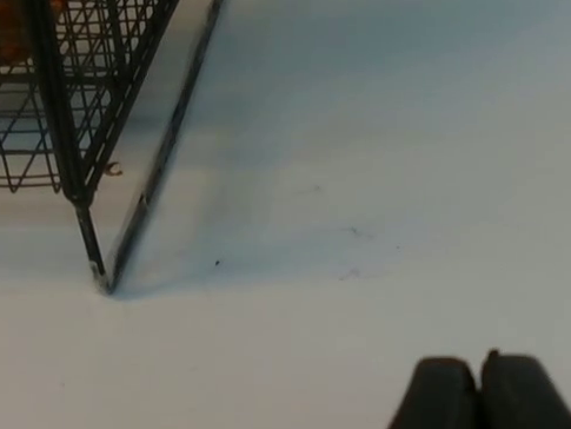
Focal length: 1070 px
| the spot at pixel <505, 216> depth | 40 cm. |
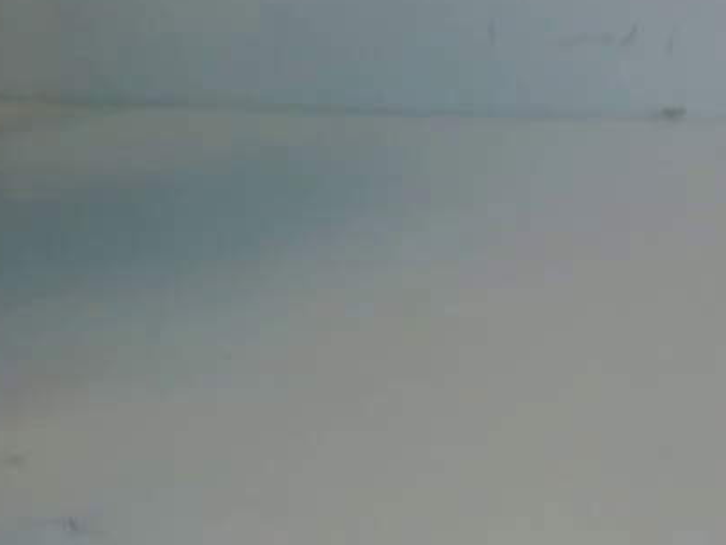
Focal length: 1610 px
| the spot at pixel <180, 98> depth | 60 cm. |
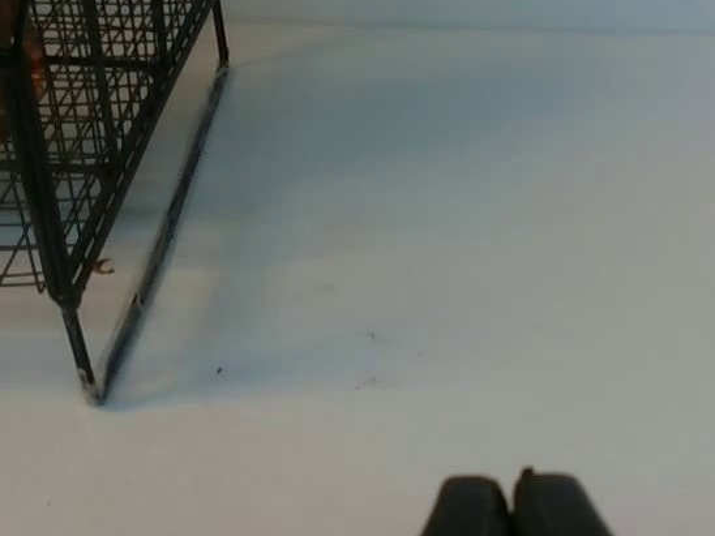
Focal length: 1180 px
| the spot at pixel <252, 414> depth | 38 cm. |
